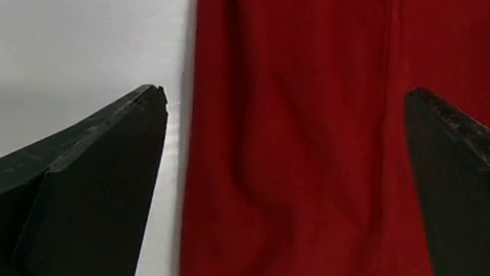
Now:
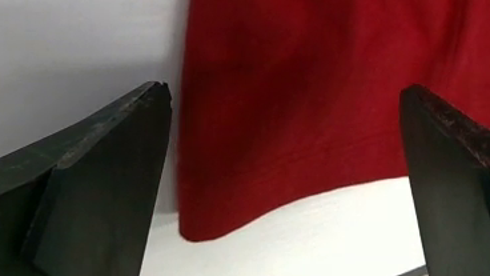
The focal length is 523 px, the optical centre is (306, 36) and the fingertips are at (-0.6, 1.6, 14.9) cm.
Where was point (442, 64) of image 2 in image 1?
[371, 240]
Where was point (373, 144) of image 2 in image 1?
out of view
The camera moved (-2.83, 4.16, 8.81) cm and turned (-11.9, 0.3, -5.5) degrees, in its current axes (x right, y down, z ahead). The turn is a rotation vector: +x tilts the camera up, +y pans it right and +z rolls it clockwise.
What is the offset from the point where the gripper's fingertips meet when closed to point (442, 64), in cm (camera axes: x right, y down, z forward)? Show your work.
In image 1: (371, 240)
Lens distortion: small
Corrected for the turn = (371, 240) rotated by (11.9, -0.3, 5.5) degrees = (351, 127)
Parallax in x = 351 - 442 = -91 px
Pixels from centre = 351 - 306 = 45 px
Depth = (focal length · move right - pixels from centre · move ahead) / parallax = (523 · (-2.83) - 45 · 8.81) / (-91) = (-1480.09 - 396.45) / (-91) = -1876.54 / (-91) = 20.6 cm
Right of the camera = (x - centre x) · depth / focal length = (442 - 306) · 20.6 / 523 = 5.4 cm
Down from the camera = (y - centre y) · depth / focal length = (64 - 36) · 20.6 / 523 = 1.1 cm
From the fingertips = (right, down, depth) - fingertips = (5.4, 1.1, 20.6) - (-0.6, 1.6, 14.9) = (6.0, -0.5, 5.7) cm
Is that point where the fingertips would close? no
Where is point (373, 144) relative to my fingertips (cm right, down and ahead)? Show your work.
In image 1: out of view, so can't triangulate
Depth by eye ≈ 20.5 cm
Right of the camera = (x - centre x) · depth / focal length = (373 - 306) · 20.5 / 523 = 2.6 cm
Down from the camera = (y - centre y) · depth / focal length = (144 - 36) · 20.5 / 523 = 4.2 cm
From the fingertips = (right, down, depth) - fingertips = (2.6, 4.2, 20.5) - (-0.6, 1.6, 14.9) = (3.2, 2.6, 5.6) cm
Is that point where the fingertips would close? no
